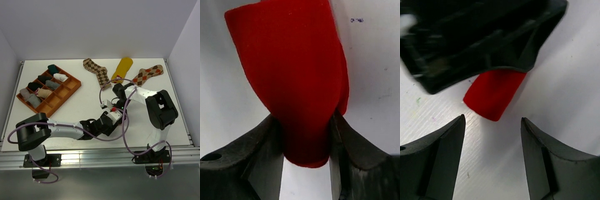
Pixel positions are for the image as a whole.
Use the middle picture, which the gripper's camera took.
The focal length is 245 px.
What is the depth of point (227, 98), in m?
0.186
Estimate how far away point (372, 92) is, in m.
0.137
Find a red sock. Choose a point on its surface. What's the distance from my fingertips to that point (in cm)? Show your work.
Where the fingertips would meet: at (306, 111), depth ~ 14.9 cm
Red sock: at (289, 63), depth ~ 10.6 cm
Forward = object depth - fingertip depth = 10.6 - 14.9 = -4.3 cm
Right of the fingertips ~ -0.6 cm
Down from the fingertips ~ -2.6 cm
Distance = sqrt(forward**2 + right**2 + down**2) = sqrt((-4.3)**2 + (-0.6)**2 + (-2.6)**2) = 5.1 cm
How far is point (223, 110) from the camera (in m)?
0.195
